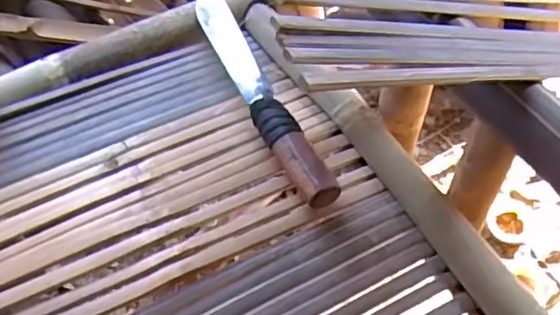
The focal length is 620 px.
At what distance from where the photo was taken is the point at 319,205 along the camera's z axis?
0.569 meters

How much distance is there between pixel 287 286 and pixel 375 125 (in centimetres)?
20.2

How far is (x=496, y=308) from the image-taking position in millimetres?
520

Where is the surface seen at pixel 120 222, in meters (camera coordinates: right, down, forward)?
(-0.148, 0.061, 0.571)

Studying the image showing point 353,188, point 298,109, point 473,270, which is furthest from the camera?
point 298,109

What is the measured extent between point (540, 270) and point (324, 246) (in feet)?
1.604

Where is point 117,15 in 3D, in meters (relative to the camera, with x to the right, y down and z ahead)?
(-0.294, -0.257, 1.118)

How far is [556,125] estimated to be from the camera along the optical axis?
1.545ft

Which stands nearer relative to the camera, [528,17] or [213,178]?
[213,178]

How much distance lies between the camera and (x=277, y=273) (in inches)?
21.57

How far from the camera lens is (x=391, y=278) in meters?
0.552

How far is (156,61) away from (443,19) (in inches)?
13.15

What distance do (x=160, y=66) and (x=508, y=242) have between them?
590mm

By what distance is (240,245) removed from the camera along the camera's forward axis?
558 millimetres

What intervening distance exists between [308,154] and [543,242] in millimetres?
540

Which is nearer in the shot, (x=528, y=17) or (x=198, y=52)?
(x=198, y=52)

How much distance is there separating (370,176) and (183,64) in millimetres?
261

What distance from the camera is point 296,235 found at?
0.568 m

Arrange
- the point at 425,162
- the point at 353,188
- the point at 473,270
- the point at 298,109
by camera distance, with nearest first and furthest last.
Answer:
the point at 473,270 → the point at 353,188 → the point at 298,109 → the point at 425,162

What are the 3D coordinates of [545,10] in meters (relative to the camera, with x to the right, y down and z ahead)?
(0.466, -0.259, 1.087)

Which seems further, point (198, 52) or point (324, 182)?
point (198, 52)

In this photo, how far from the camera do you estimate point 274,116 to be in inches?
24.48

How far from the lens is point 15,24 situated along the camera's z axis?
1.019 meters
